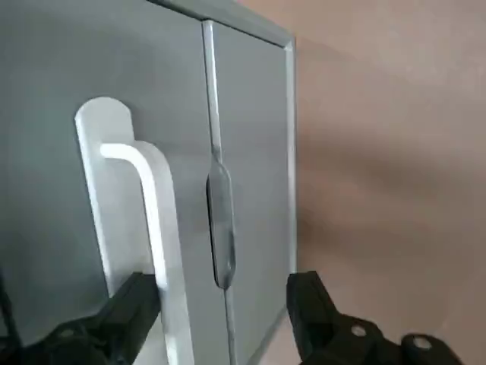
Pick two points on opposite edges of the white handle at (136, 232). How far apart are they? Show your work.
Actual span ≈ 3.9 cm
Opposite edges: (98, 240), (177, 225)
Apparent span = sqrt((177 - 98)^2 + (240 - 225)^2) = 80 px
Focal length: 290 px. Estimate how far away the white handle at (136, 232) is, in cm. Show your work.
Depth = focal length * actual span / apparent span = 290 * 3.9 / 80 = 14.1 cm
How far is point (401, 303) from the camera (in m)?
0.350
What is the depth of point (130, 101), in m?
0.154
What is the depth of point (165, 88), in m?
0.175
